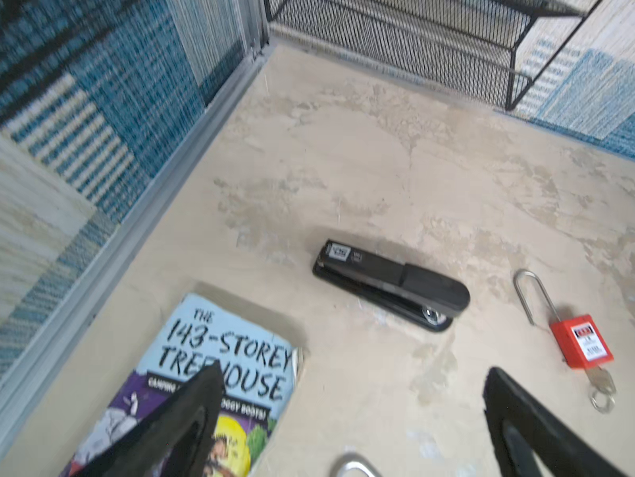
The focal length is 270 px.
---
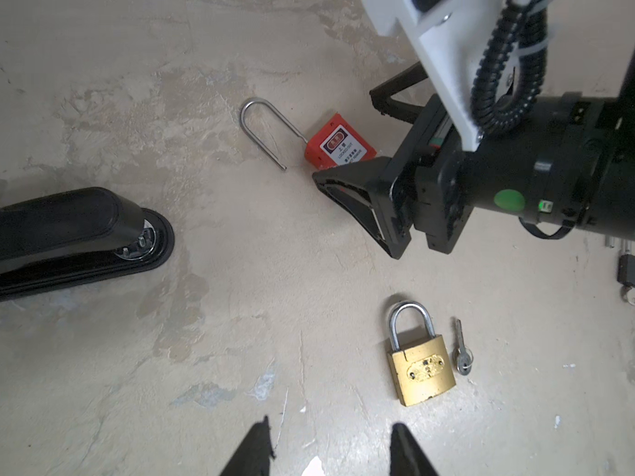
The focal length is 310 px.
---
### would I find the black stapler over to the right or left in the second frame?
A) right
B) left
B) left

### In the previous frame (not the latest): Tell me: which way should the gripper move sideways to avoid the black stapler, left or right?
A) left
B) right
A) left

